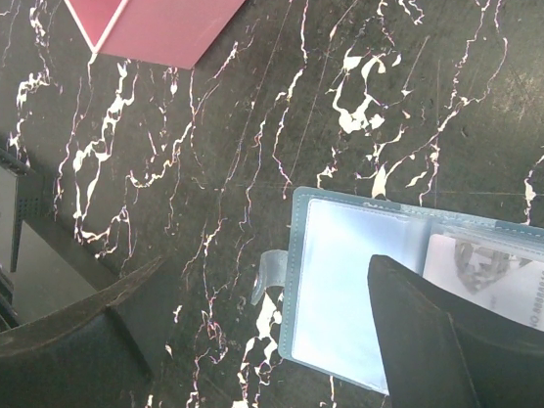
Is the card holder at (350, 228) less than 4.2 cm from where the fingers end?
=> no
